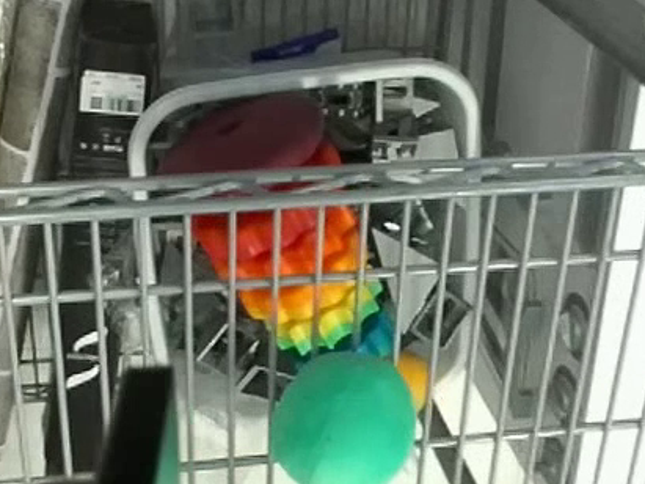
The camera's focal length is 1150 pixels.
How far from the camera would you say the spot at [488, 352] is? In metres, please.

1.131 metres

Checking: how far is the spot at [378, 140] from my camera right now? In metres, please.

0.997 metres

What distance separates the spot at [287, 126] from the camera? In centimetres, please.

93.6 centimetres

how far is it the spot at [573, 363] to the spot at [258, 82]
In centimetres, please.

36.3 centimetres

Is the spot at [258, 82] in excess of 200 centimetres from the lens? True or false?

false

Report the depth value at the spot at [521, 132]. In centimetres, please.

102.7 centimetres

